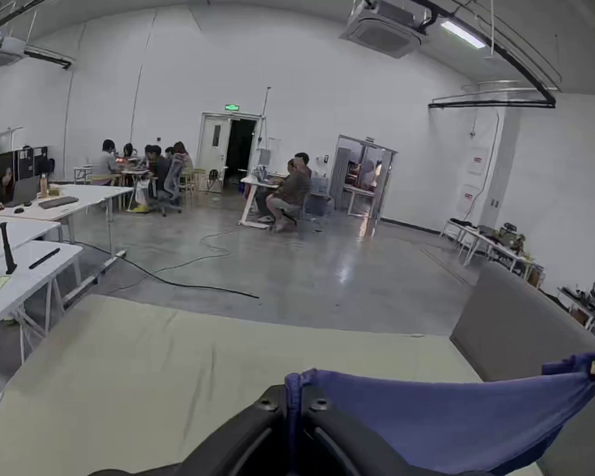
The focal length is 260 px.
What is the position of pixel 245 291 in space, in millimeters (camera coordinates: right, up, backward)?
(-471, -483, -2266)

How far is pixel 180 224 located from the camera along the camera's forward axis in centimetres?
374.1

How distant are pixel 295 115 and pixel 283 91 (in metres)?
0.714

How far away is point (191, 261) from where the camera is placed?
8.648ft

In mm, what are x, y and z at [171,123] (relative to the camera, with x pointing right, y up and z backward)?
(-3214, 3098, -5852)

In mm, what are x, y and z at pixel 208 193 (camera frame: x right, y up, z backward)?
(-2255, 1171, -6290)

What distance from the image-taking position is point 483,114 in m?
6.084

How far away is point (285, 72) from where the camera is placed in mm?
5810

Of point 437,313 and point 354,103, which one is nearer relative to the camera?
point 437,313

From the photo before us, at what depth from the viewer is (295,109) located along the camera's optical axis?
20.174 ft

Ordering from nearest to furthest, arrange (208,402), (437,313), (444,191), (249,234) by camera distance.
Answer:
(208,402) < (437,313) < (249,234) < (444,191)

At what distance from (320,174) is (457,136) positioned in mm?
4497

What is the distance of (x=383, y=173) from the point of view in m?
6.911

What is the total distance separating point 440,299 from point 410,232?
4.234m

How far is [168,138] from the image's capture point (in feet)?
19.603

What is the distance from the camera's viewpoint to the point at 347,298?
2.552 meters

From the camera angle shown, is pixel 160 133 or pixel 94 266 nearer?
pixel 94 266

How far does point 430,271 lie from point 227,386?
4.111 m

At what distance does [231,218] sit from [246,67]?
420.0 centimetres

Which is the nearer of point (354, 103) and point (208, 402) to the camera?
point (208, 402)

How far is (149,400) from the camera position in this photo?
592 millimetres

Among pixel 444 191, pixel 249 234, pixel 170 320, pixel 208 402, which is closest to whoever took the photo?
pixel 208 402

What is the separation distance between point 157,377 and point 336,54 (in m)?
7.491
